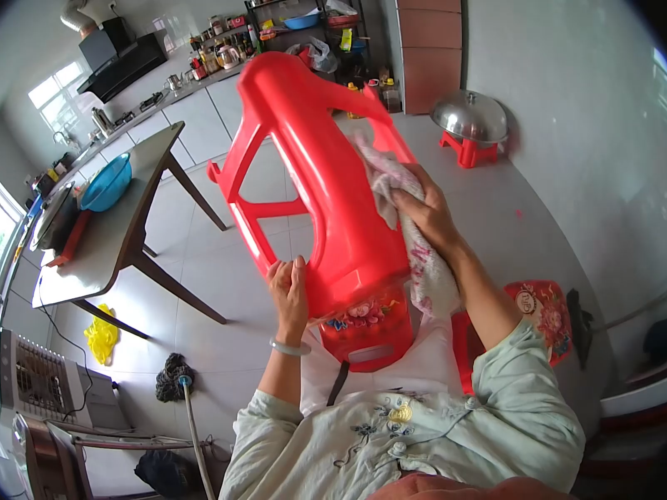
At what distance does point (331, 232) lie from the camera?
1.156ft

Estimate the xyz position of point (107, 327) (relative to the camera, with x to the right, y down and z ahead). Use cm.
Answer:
(-166.3, 57.1, 129.7)

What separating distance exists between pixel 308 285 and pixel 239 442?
0.834ft

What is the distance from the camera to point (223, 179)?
489mm

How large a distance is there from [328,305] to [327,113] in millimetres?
298

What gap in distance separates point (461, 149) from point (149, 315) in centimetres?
259.3

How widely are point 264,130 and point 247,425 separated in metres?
0.453

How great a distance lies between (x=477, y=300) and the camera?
0.327 m

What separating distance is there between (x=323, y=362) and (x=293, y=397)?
25.6 centimetres

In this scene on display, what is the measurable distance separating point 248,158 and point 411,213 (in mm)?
293

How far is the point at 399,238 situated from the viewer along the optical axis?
34.0 cm

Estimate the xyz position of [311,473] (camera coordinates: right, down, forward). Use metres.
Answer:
(-0.019, 0.231, 0.193)

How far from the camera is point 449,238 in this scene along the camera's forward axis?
0.319 metres

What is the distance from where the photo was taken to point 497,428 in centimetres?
18.0

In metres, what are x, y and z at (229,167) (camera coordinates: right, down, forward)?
(-0.200, -0.161, 0.453)

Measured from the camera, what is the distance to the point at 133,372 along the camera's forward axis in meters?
1.218

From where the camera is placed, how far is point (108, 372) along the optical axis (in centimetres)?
115.9

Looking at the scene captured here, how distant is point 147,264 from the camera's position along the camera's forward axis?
762 millimetres
